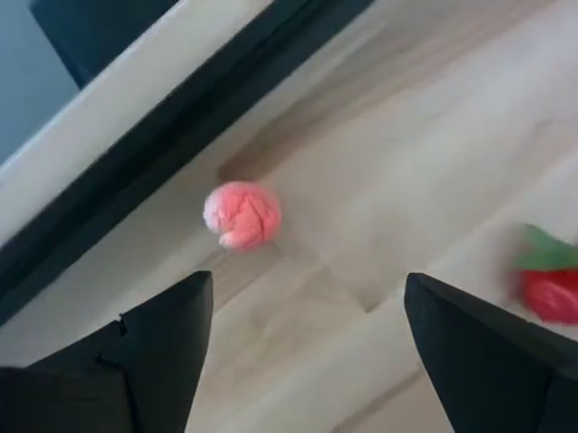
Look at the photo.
fingertip-to-toy strawberry lateral offset (meters; count right as positive) = +0.107
end effector to the toy strawberry axial (meters) = 0.037
Wrist-cam up/down from the gripper axis toward the toy strawberry = down
